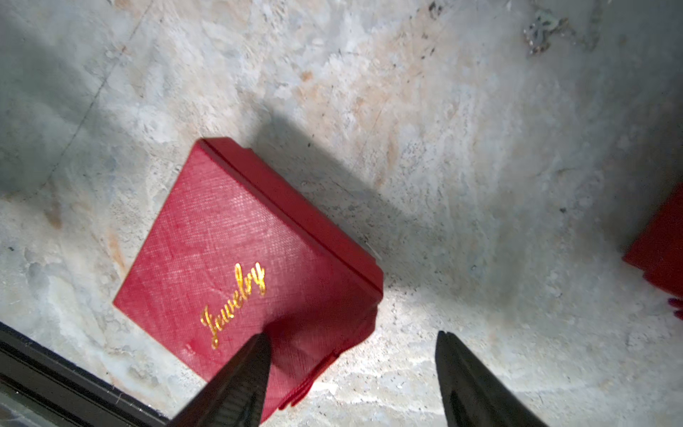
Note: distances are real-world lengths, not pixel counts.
(1) The spot at <477, 370> is how far from the spot at <395, 256>?
Solution: 2.1 inches
(2) Say the depth of the spot at <489, 152>.
Solution: 4.1 inches
(3) i need the depth for the spot at <276, 233>
Solution: 3.4 inches
(4) Camera-wise, the spot at <101, 316> or the spot at <312, 153>, which is closer?
Solution: the spot at <312, 153>
(5) Say whether the spot at <539, 142> sits closer to the lens than the spot at <477, 370> does. Yes or no?
Solution: no
(6) Camera-to-spot at <395, 256> range?
Solution: 4.7 inches
